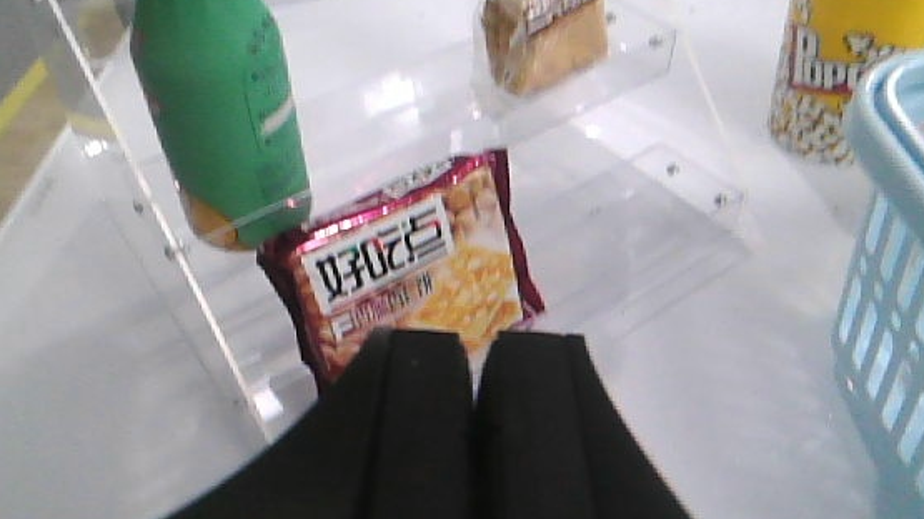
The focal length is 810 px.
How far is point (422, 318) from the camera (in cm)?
43.9
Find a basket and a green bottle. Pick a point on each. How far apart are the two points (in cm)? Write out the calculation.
Basket: at (923, 316), depth ~ 37.0 cm
Green bottle: at (205, 40), depth ~ 34.9 cm
Gap across the image ~ 33.8 cm
Depth gap = 37.0 - 34.9 = 2.1 cm
Distance = sqrt(gap across the image**2 + depth gap**2) = sqrt(33.8**2 + 2.1**2) = 33.9 cm
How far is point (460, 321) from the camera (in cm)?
45.8
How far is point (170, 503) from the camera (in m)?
0.431
